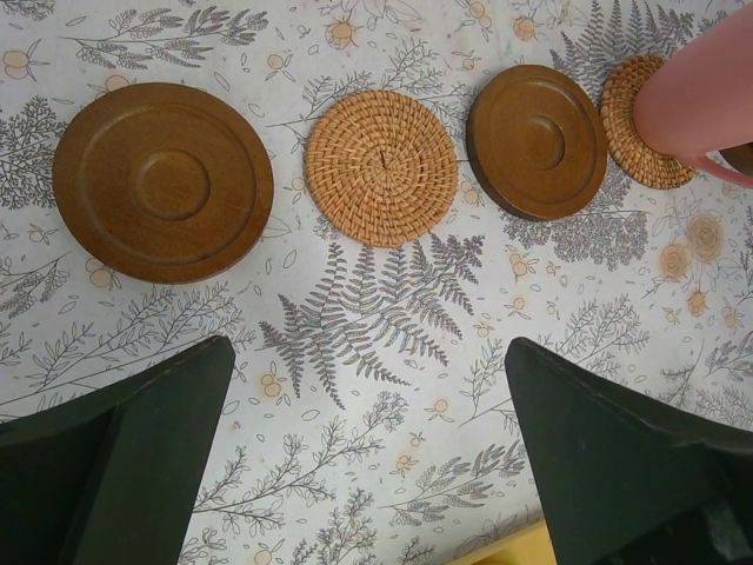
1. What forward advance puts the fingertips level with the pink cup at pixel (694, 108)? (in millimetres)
~198 mm.
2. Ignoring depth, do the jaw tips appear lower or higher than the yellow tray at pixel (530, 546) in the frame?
Higher.
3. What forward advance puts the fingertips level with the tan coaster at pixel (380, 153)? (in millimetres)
~166 mm.
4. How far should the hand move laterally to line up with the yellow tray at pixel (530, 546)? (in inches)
Right: 4.1 in.
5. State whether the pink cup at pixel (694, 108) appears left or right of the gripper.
Right.
